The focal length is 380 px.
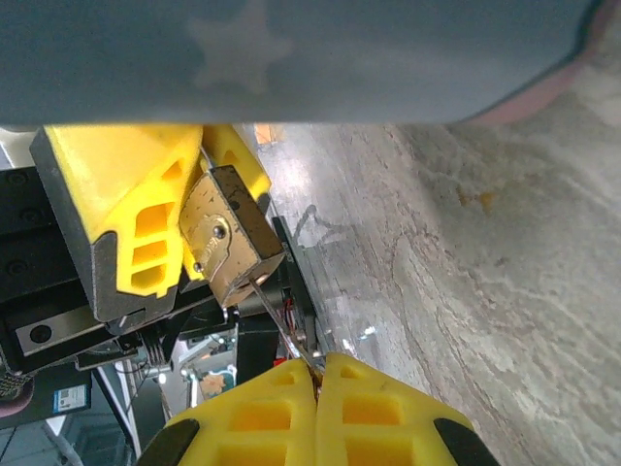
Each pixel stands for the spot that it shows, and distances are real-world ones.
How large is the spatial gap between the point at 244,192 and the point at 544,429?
7.6 cm

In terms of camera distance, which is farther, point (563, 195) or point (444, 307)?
point (444, 307)

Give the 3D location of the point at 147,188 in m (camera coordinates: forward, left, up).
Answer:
(0.087, 0.038, 0.010)

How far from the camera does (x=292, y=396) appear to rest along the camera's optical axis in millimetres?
71

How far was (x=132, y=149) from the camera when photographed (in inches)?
3.36

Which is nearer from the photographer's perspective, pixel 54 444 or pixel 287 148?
pixel 287 148

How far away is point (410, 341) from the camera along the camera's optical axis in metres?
0.12

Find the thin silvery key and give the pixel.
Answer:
(267, 302)

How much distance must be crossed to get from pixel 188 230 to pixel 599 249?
8.4cm

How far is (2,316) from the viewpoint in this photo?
12.2 cm

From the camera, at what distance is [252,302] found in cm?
39.9

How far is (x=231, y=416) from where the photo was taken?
0.220 ft

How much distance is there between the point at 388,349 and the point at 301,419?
3.40 inches

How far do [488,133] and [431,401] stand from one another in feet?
0.16

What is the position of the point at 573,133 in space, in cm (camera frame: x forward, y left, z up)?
(5.0, -3.5, 1.3)

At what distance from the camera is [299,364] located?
86mm

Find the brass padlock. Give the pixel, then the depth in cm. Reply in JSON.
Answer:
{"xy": [225, 238], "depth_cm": 8.8}

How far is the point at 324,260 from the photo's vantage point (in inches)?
9.33

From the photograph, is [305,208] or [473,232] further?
[305,208]
